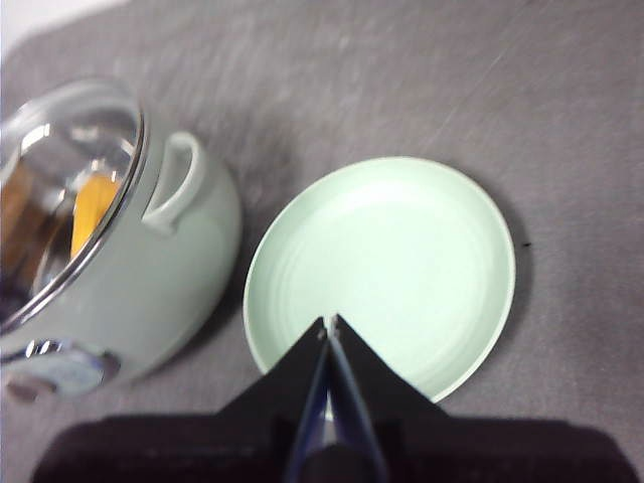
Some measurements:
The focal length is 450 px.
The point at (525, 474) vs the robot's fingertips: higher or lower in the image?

lower

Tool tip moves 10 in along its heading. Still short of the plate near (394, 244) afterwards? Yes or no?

no

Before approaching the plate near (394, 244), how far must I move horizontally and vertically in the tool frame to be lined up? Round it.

right by 2 in and down by 2 in

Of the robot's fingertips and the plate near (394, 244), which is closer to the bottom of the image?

the robot's fingertips

